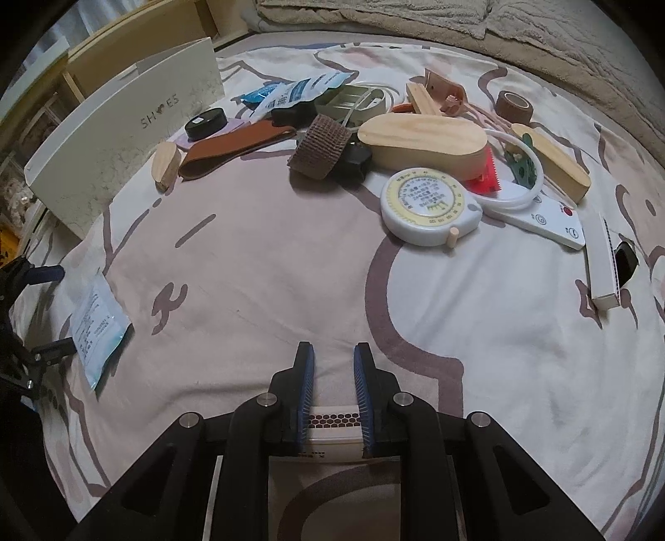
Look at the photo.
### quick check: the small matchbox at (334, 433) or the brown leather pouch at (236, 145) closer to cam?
the small matchbox

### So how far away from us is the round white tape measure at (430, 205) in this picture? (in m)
0.126 meters

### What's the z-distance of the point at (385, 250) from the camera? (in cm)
13.3 centimeters

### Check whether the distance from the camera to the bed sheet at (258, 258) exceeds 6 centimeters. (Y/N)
Y

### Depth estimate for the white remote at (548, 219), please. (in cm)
12.2 centimeters

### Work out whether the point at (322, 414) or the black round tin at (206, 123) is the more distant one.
the black round tin at (206, 123)

